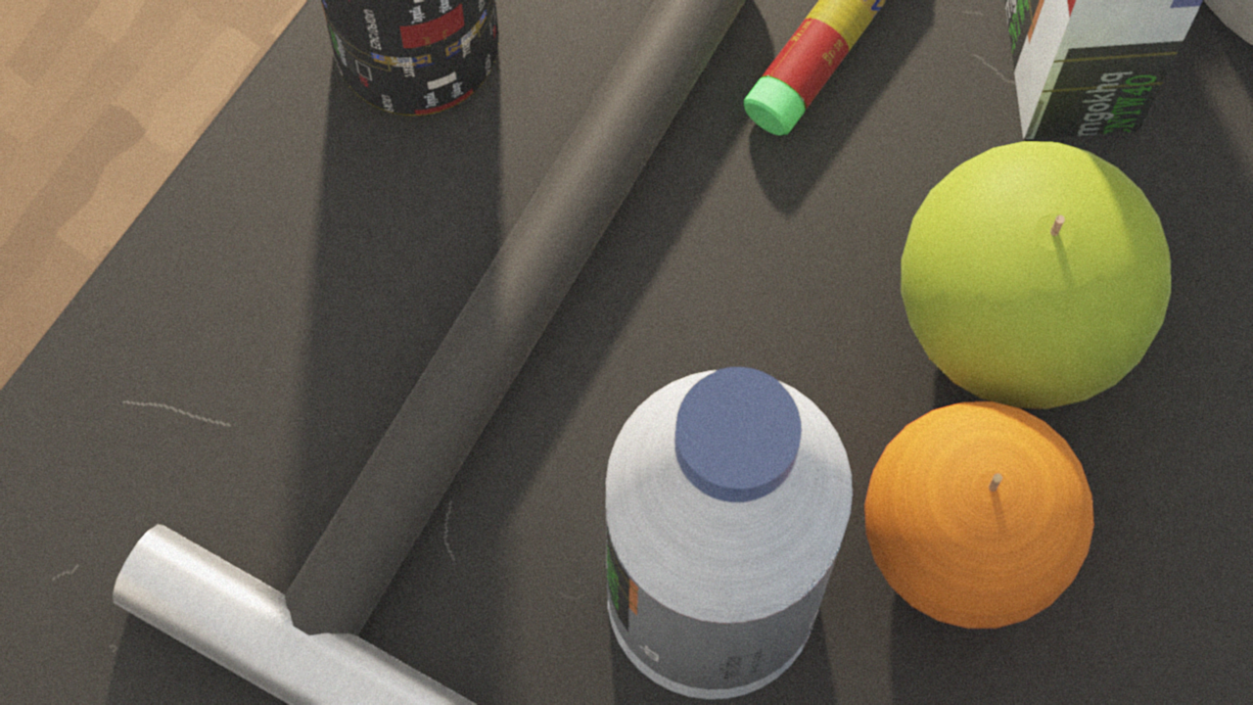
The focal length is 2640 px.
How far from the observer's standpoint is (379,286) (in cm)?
82.1

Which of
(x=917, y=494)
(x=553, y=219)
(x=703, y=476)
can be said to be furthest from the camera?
(x=553, y=219)

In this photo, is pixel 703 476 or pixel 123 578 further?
pixel 123 578

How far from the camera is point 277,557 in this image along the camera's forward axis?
0.794 meters

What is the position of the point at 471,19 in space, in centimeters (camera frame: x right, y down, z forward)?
(-4.7, -10.0, 79.0)

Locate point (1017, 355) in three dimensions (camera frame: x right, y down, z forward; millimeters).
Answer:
(112, 1, 755)

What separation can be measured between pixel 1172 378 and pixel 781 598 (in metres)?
0.202

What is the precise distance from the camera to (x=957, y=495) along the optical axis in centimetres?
74.0

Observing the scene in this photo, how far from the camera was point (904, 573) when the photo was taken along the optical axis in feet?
2.464

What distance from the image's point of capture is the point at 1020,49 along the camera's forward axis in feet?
2.726

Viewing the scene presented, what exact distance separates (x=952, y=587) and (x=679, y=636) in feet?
0.282

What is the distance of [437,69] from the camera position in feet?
2.641

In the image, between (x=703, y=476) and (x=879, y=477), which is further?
(x=879, y=477)

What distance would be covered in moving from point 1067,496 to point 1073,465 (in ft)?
0.039

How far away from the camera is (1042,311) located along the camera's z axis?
748 millimetres

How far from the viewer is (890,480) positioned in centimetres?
75.3

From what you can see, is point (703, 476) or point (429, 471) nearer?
point (703, 476)

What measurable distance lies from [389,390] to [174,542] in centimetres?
8.3

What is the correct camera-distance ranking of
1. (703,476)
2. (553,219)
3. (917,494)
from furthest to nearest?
(553,219), (917,494), (703,476)

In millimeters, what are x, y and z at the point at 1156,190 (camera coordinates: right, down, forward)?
(167, -51, 833)

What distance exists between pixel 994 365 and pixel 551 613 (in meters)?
0.151

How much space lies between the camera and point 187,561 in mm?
768

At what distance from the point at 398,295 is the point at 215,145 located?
3.06 inches
